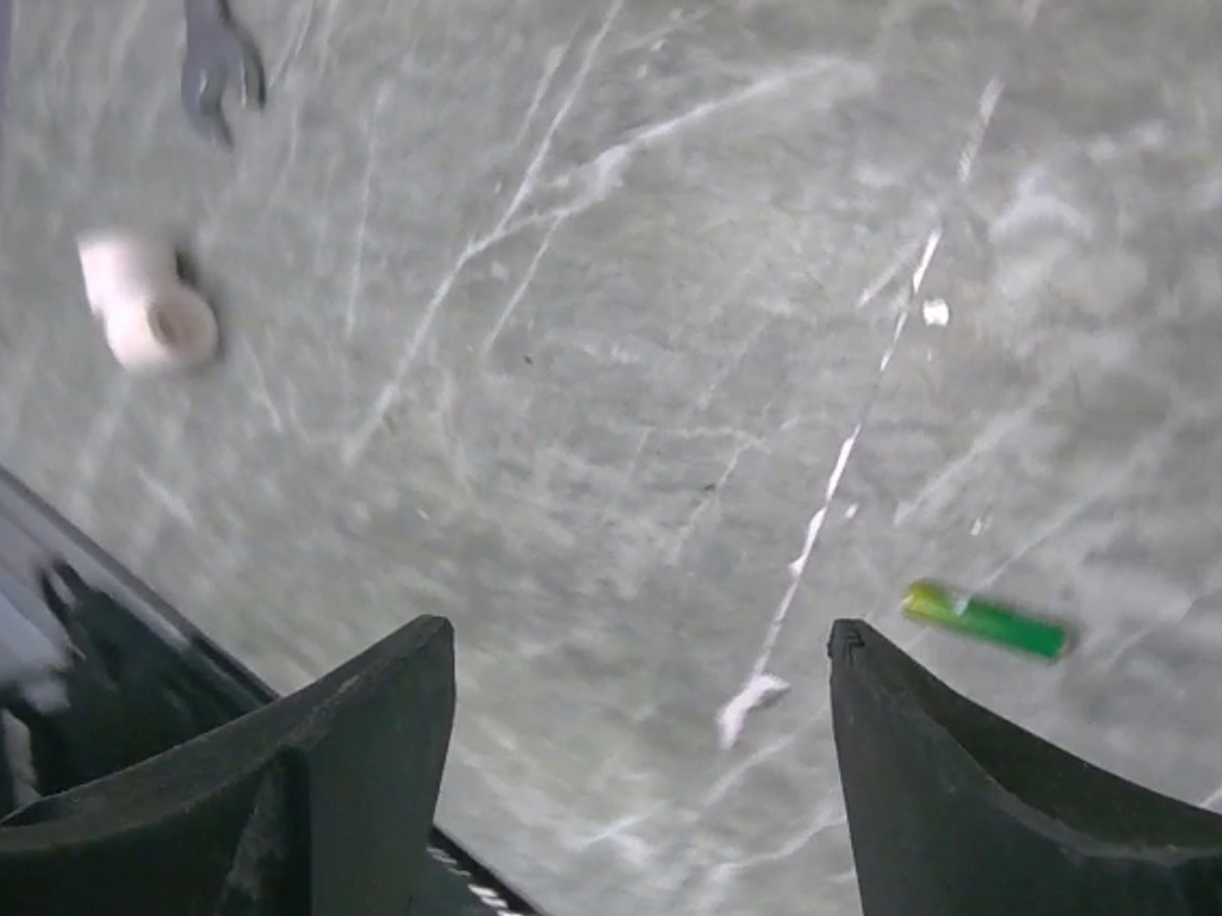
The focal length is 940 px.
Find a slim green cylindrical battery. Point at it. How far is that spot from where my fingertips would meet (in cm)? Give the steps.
Where the fingertips would meet: at (638, 630), depth ≈ 14.9 cm
Slim green cylindrical battery: at (945, 608), depth ≈ 26.4 cm
Ahead = object depth − fingertip depth = 26.4 − 14.9 = 11.5 cm
Right of the fingertips ≈ 8.2 cm
Down from the fingertips ≈ 0.8 cm
Straight-line distance = √(ahead² + right² + down²) = √(11.5² + 8.2² + 0.8²) = 14.1 cm
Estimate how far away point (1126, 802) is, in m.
0.075
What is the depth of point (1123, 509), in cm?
23.9
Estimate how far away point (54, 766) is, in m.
0.378
